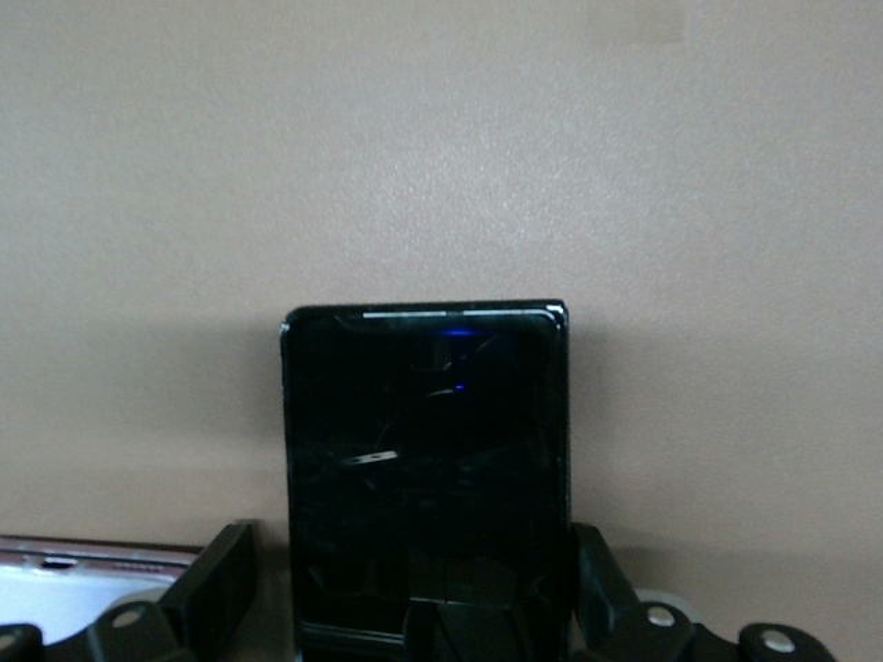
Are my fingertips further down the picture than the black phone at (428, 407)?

Yes.

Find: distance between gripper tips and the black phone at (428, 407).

I estimate 6.5 cm.

